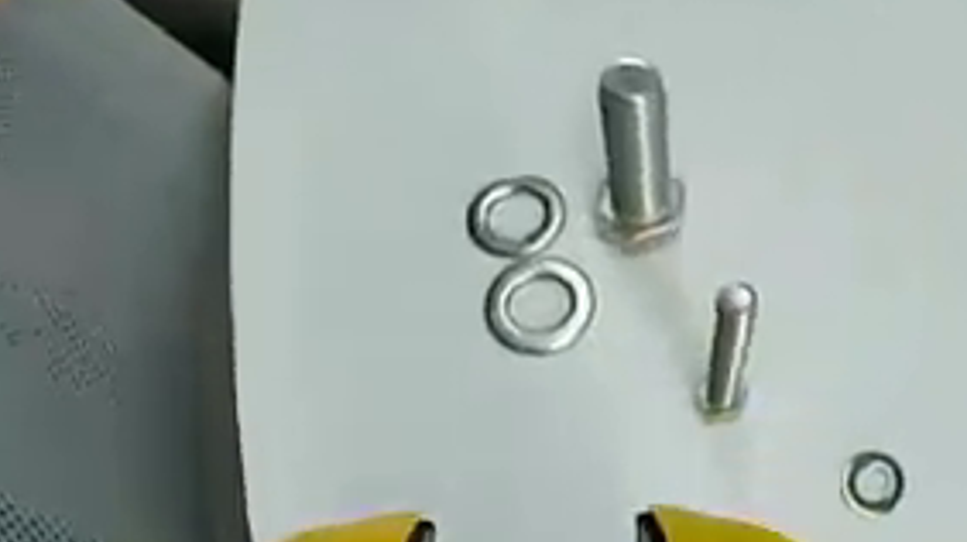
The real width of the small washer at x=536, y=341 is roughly 3.5 centimetres.
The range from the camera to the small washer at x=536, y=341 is 22.7 centimetres.
